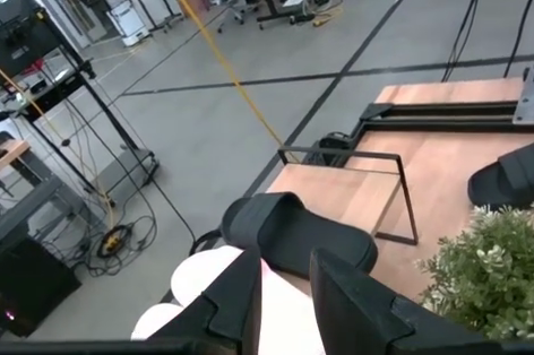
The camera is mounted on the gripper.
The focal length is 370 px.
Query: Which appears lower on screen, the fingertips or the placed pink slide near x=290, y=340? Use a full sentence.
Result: The placed pink slide near x=290, y=340 is lower in the picture.
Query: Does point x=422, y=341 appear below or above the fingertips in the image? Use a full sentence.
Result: Point x=422, y=341 appears below the fingertips in the image.
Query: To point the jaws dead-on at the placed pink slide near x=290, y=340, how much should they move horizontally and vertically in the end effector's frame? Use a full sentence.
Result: For a straight-on approach to the placed pink slide near x=290, y=340, shift the end effector 2.9 centimetres to the right and 20.1 centimetres down.
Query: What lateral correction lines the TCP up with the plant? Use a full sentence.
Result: The side offset from the fingertips to the plant works out to 21.9 centimetres to the right.
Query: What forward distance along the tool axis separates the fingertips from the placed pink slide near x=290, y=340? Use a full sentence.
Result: In the gripper's forward direction, the gap from the tips to the placed pink slide near x=290, y=340 measures 19.2 centimetres.
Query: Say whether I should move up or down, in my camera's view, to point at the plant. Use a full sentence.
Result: In image space, the end effector points at the plant after moving down.
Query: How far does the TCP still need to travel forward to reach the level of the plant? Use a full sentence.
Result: Along the tool axis, the plant sits beyond the tool tip by 17.2 centimetres.
